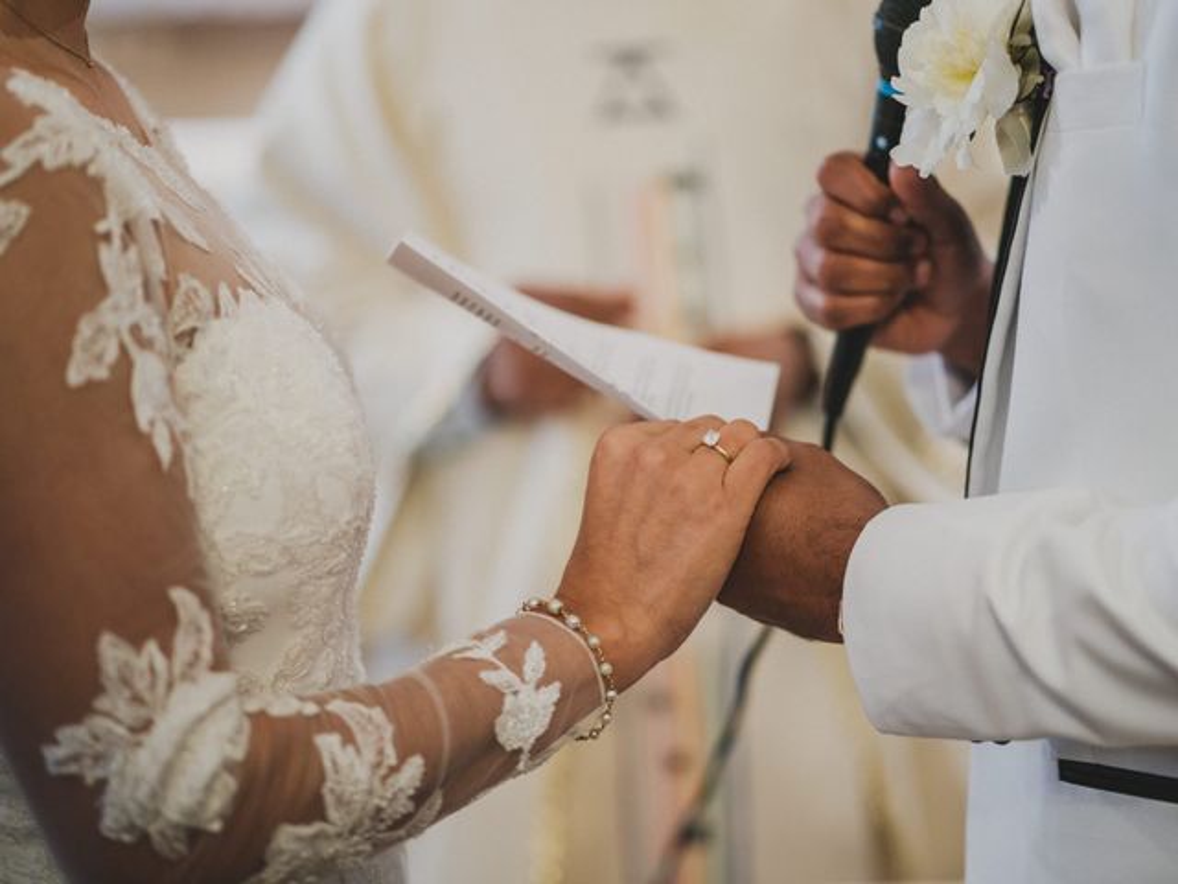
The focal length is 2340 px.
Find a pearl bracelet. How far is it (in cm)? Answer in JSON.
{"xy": [593, 649], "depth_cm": 100.4}
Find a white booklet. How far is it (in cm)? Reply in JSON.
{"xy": [602, 347], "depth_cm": 116.3}
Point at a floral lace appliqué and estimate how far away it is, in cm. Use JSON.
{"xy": [159, 735], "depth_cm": 88.1}
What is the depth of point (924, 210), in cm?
124.2
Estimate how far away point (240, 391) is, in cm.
98.3
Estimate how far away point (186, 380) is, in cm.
96.8
